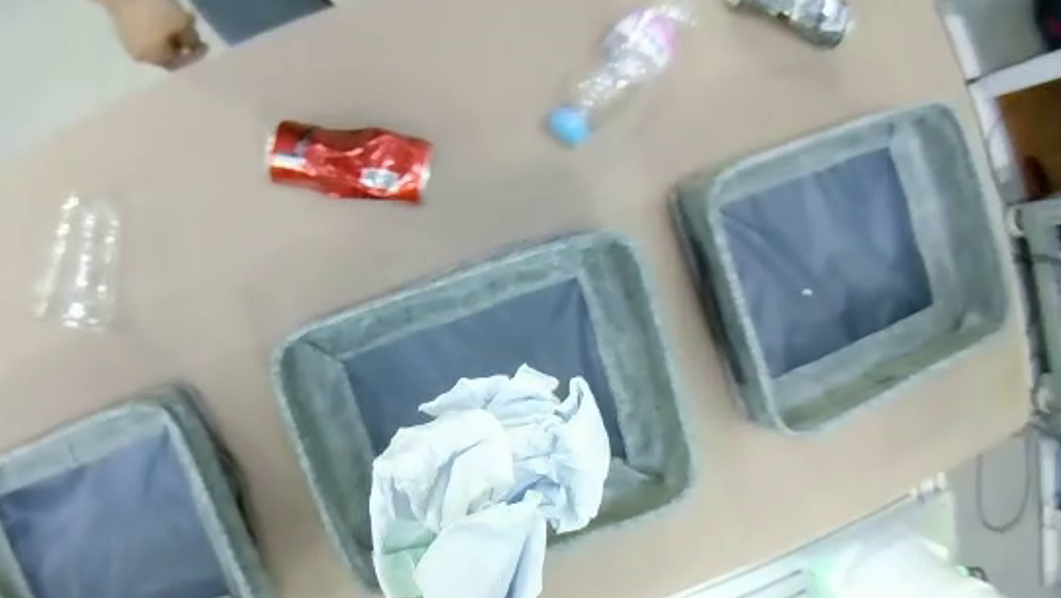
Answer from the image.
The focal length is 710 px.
What depth would a depth sensor at the camera report for the bottle seen at (637, 48)? Report lengths in cm. Tell me briefly.
Answer:
From the lens, the bottle seen at (637, 48) is about 50.3 centimetres away.
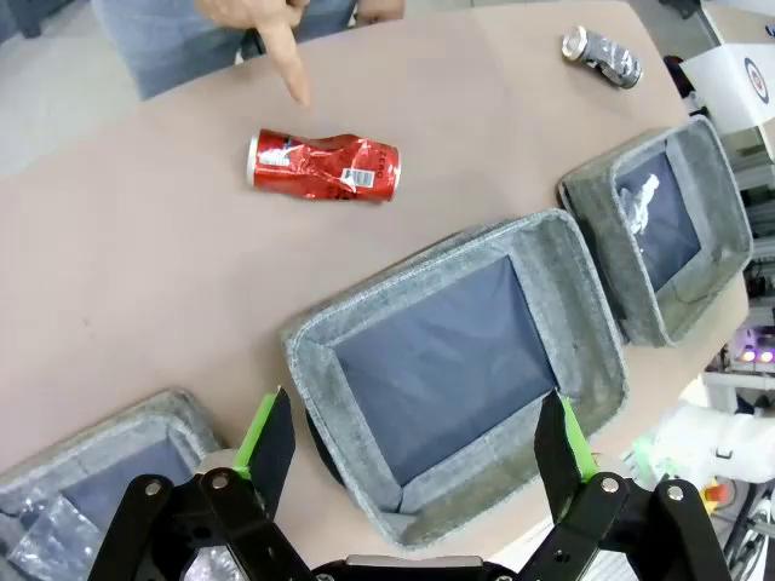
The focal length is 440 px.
What depth would a depth sensor at the camera report for the red can? Report lengths in cm. Tell me briefly.
Answer:
From the lens, the red can is about 37.6 centimetres away.
